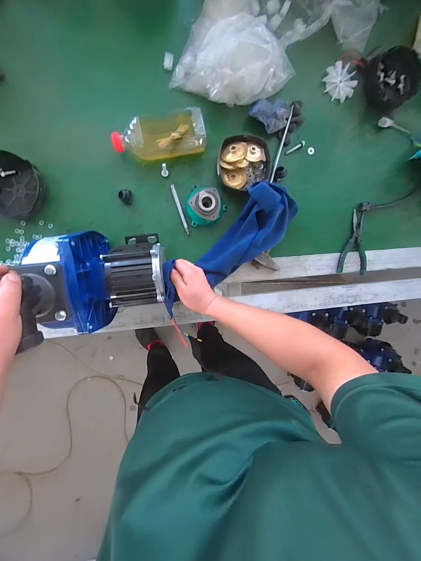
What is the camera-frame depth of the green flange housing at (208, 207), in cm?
60.6
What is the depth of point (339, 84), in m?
0.647
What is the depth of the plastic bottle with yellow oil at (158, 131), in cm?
56.6
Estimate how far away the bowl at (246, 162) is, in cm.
60.8
